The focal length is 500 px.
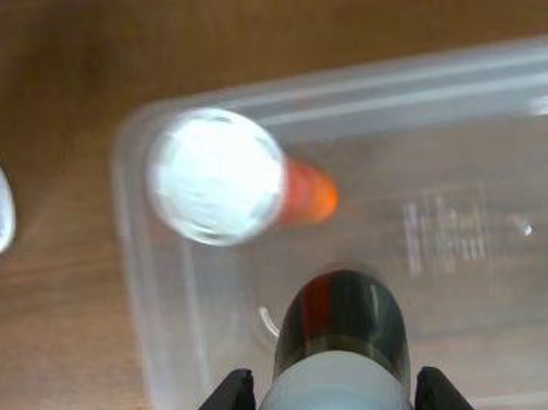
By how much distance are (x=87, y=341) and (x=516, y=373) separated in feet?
0.779

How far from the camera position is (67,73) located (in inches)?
11.68

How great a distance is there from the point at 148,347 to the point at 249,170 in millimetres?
195

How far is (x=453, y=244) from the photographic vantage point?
25.2cm

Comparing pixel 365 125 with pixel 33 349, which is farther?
pixel 33 349

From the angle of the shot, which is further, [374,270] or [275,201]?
[374,270]

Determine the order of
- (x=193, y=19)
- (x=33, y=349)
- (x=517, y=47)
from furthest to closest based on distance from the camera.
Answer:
(x=33, y=349), (x=193, y=19), (x=517, y=47)

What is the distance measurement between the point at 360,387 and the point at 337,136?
0.198m

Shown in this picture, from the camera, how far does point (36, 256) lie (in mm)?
303

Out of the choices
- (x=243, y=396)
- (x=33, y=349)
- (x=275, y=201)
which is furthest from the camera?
(x=33, y=349)

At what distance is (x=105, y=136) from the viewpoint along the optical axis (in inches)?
11.51

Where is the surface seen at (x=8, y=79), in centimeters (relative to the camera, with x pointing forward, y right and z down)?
(30.4, -14.8, -7.1)

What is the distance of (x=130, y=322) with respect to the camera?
292 mm

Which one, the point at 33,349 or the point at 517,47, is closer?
the point at 517,47

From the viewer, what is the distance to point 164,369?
0.288 metres

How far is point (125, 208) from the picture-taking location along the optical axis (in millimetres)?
291

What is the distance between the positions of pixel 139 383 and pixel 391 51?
0.229m

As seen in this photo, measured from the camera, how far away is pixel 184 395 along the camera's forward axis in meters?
0.286

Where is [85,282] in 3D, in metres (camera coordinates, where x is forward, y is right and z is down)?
(0.297, -0.105, 0.044)

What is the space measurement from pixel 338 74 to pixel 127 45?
11.8 cm

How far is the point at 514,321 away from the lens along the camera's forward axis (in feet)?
0.807

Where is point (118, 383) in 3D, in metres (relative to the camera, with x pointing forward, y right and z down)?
(0.294, -0.087, 0.101)

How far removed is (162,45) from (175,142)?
0.559 feet
